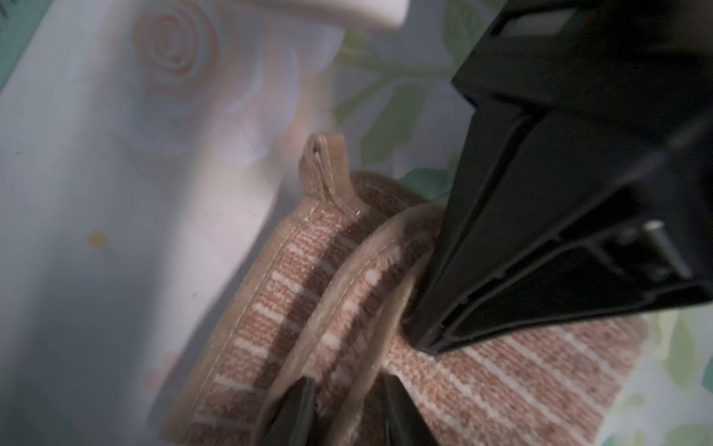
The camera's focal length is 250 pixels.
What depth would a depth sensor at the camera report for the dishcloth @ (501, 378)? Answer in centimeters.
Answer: ~9.2 cm
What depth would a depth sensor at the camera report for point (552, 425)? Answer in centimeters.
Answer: ~9.1 cm
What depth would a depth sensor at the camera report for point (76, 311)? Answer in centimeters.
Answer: ~9.8 cm
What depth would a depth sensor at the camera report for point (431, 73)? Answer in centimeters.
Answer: ~12.1 cm
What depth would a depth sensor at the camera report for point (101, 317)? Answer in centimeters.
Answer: ~9.9 cm
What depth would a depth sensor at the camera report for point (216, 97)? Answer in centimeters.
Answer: ~11.0 cm
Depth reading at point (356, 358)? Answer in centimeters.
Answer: ~8.9 cm
